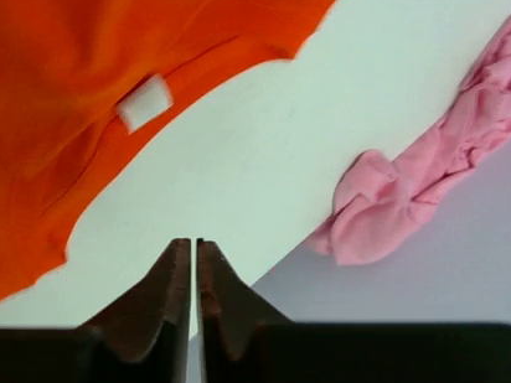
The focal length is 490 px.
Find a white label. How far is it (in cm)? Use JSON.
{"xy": [148, 102], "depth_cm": 24.4}
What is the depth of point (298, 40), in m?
0.279
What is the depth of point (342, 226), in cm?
47.1
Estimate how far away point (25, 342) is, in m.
0.033
